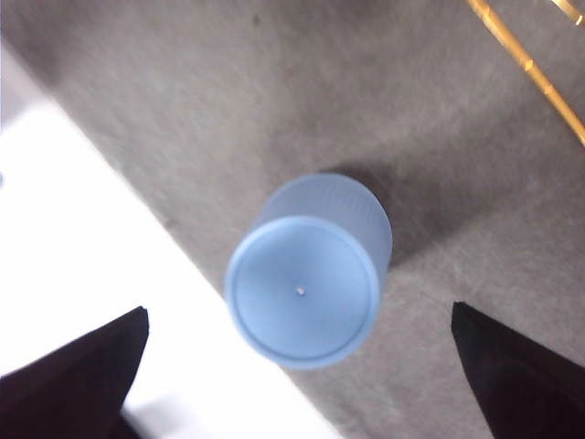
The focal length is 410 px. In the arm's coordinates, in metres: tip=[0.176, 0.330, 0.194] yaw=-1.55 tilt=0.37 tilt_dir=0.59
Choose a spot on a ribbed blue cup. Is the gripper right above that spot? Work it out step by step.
Ribbed blue cup: at (305, 278)
Where the gripper would land: (317, 295)
Gap right in the picture ≈ -0.004 m
Gap up in the picture ≈ 0.006 m
Picture right, in the arm's axes = (cos(yaw), sin(yaw)) = (cos(-1.55), sin(-1.55)) = (0.021, -1.000)
Picture up, in the arm's axes = (-sin(yaw), cos(yaw)) = (1.000, 0.021)
Move = gap right * picture right + gap up * picture up = -0.004 * (0.021, -1.000) + 0.006 * (1.000, 0.021) = (0.006, 0.004) m
Target = tip + move = (0.176, 0.330) + (0.006, 0.004) = (0.182, 0.334) m
Distance to move = sqrt(0.006^2 + 0.004^2) = 0.007 m
Lined up (within 0.02 m)? 0.007 < 0.02, so yes
